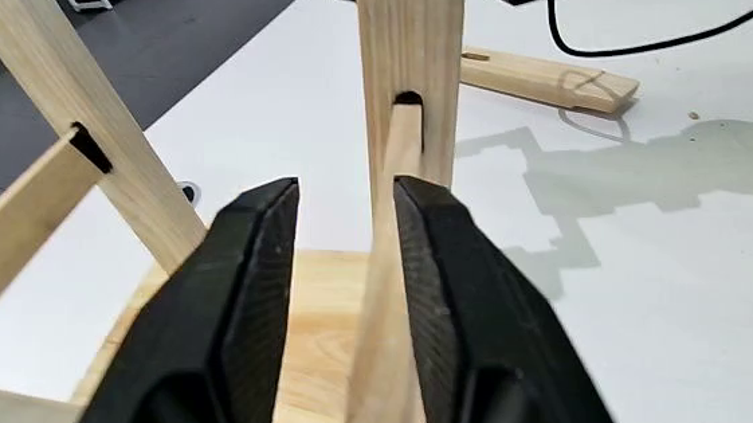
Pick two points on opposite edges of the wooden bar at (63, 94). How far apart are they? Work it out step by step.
Physical size ≈ 3.3 cm
Edges: (41, 109), (100, 70)
Apparent size = √((100 − 41)² + (109 − 70)²) = 71 px
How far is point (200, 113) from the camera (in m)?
0.55
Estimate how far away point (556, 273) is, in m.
0.24
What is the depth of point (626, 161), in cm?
29.4
